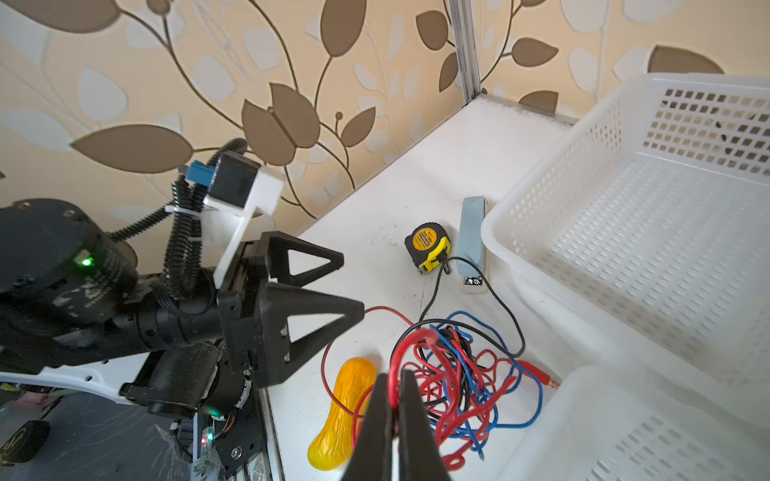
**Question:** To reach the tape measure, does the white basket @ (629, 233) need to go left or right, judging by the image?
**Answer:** left

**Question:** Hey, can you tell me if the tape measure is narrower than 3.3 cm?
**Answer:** No.

